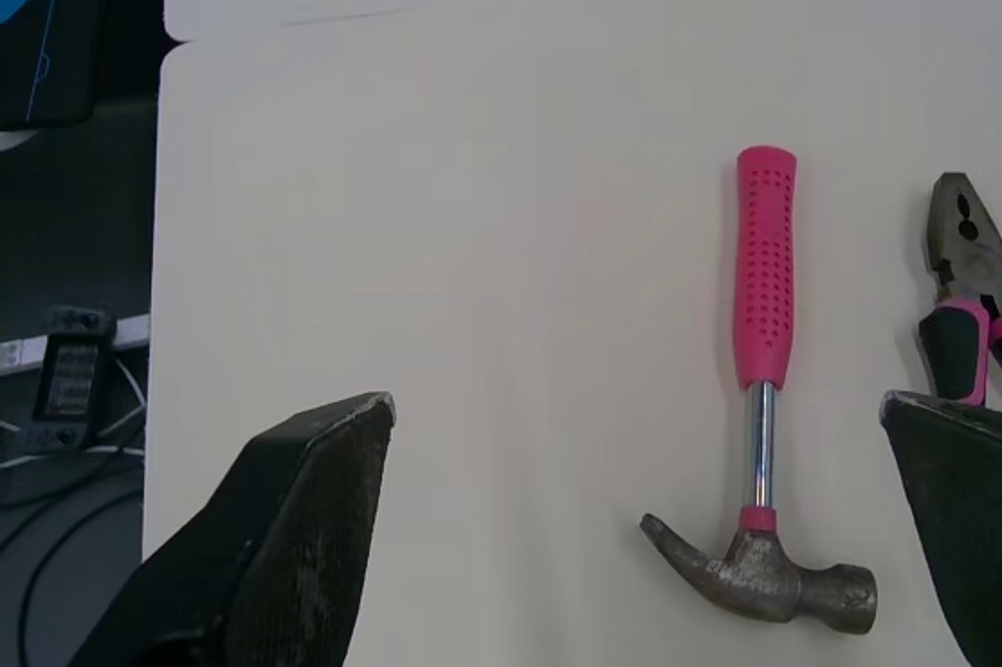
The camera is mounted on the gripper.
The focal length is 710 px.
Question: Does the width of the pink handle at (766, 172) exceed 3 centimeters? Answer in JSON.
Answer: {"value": false}

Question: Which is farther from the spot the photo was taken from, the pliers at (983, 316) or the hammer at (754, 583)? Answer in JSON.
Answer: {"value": "pliers"}

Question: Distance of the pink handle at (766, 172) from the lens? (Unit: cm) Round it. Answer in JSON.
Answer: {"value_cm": 28}

